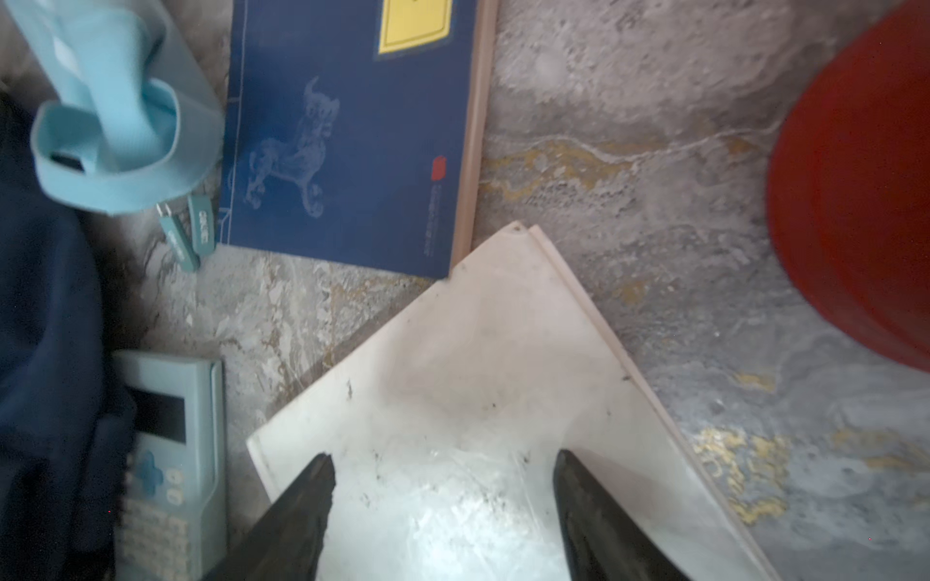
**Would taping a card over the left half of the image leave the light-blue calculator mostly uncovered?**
no

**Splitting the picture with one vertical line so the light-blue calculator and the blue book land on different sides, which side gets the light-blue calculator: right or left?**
left

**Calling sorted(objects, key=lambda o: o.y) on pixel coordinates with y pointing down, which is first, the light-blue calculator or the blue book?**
the blue book

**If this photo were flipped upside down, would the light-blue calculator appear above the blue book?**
yes

